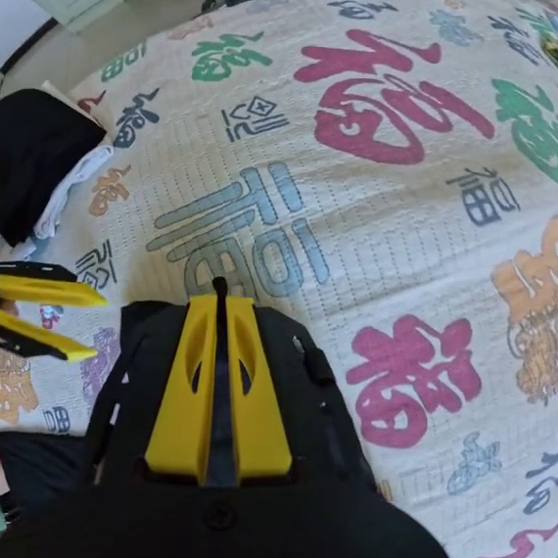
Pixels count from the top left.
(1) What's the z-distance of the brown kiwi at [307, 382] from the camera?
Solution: not in this picture
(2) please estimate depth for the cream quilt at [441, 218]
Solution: 214 millimetres
